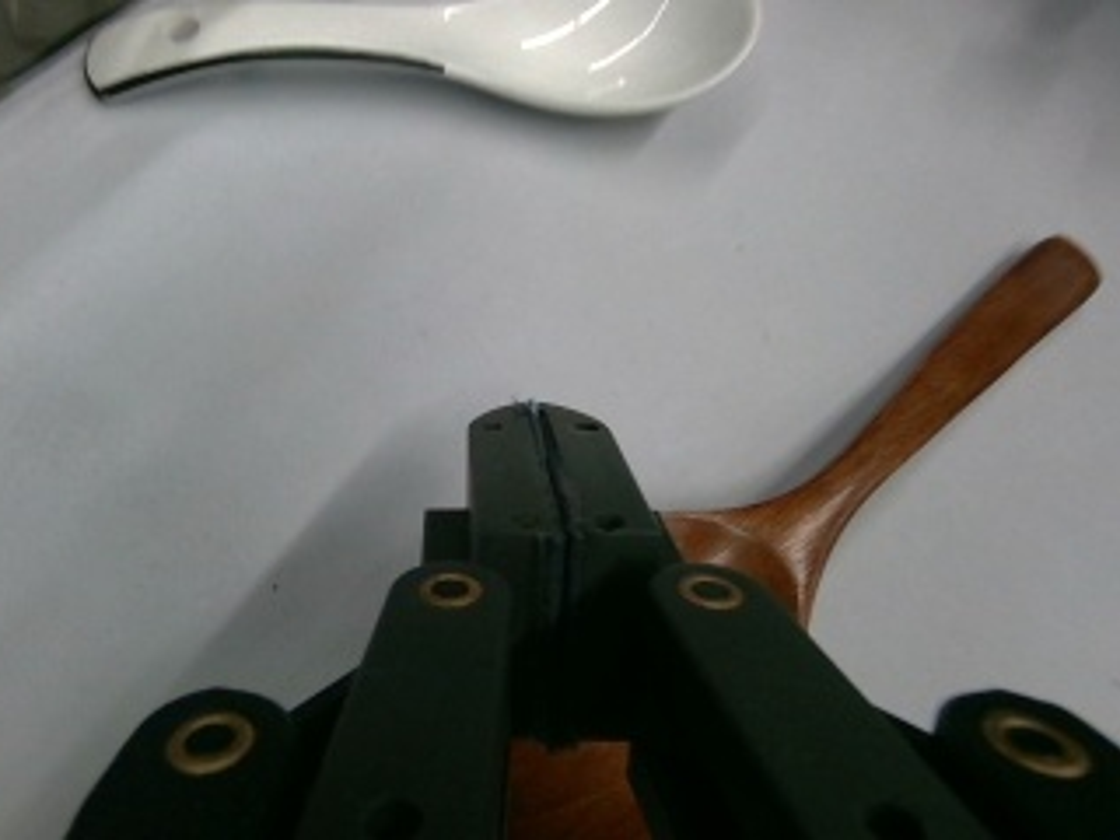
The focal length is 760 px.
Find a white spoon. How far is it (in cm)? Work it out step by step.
Location: (575, 57)
Opposite edges: (89, 57), (743, 57)
Apparent size = 743 - 89 = 654 px
Actual size ≈ 13.0 cm
Distance = focal length · actual size / apparent size = 760 · 13.0 / 654 = 15.1 cm
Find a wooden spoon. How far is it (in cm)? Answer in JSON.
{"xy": [771, 537], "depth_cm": 11.8}
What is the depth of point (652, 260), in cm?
15.7
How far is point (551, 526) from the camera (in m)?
0.08
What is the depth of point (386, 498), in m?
0.13
